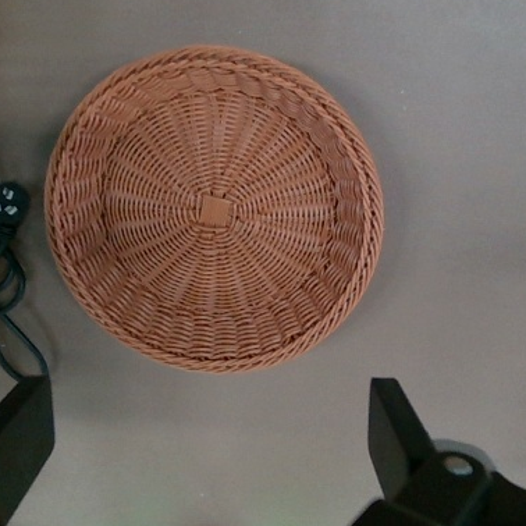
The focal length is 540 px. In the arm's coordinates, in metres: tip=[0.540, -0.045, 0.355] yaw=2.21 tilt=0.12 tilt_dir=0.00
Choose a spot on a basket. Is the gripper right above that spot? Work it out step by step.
Basket: at (213, 191)
Where the gripper would land: (266, 172)
Error right in the image ≈ -0.049 m
Error up in the image ≈ -0.017 m
Image right, in the arm's axes = (cos(yaw), sin(yaw)) = (cos(2.21), sin(2.21)) = (-0.597, 0.803)
Image up, in the arm's axes = (-sin(yaw), cos(yaw)) = (-0.803, -0.597)
Move = error right × image right + error up × image up = -0.049 × (-0.597, 0.803) + (-0.017) × (-0.803, -0.597) = (0.043, -0.029) m
New position = tip + move = (0.540, -0.045) + (0.043, -0.029) = (0.583, -0.074) m
Length of the move = √(0.043² + (-0.029)²) = 0.052 m
Lined up (within 0.02 m)? 0.052 ≥ 0.02, so no
